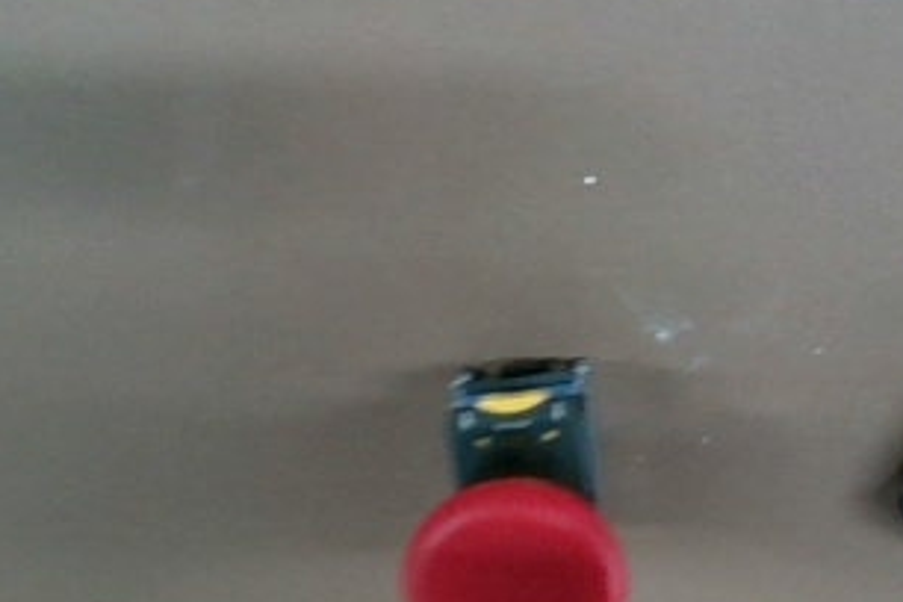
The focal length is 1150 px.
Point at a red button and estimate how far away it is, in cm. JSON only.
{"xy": [517, 565], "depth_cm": 19.8}
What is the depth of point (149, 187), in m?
0.253
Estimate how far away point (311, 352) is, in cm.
26.2
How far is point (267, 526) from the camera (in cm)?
27.2
